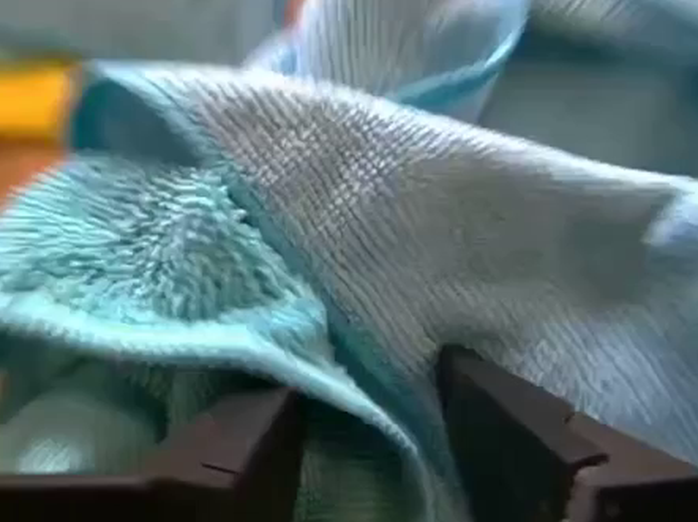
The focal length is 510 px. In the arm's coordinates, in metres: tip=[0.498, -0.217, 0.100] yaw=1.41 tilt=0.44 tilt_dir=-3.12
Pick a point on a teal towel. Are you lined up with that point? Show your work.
Teal towel: pixel (362, 366)
Spot straight below the gripper: (381, 367)
Offset right in the picture: about -0.004 m
Offset up in the picture: about 0.001 m
Picture right, in the arm's axes = (cos(yaw), sin(yaw)) = (cos(1.41), sin(1.41)) = (0.160, 0.987)
Picture up, in the arm's axes = (-sin(yaw), cos(yaw)) = (-0.987, 0.160)
Move = offset right * picture right + offset up * picture up = -0.004 * (0.160, 0.987) + 0.001 * (-0.987, 0.160) = (-0.002, -0.004) m
Goal = tip + move = (0.498, -0.217) + (-0.002, -0.004) = (0.496, -0.221) m
Length of the move = sqrt((-0.002)^2 + (-0.004)^2) = 0.004 m
Lined up (within 0.02 m)? 0.004 < 0.02, so yes
